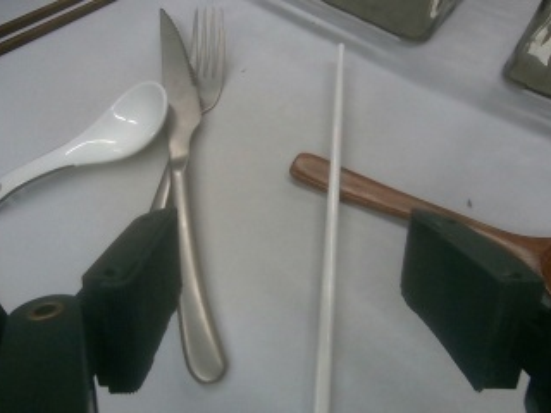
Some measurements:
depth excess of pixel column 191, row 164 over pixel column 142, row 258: 14.0 centimeters.
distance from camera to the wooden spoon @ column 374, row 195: 18.6 centimeters.
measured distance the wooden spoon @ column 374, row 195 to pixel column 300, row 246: 4.4 centimeters.
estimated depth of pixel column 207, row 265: 19.0 centimeters.
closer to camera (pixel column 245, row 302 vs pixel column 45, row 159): Pixel column 245, row 302.
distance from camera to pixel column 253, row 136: 21.5 centimeters.
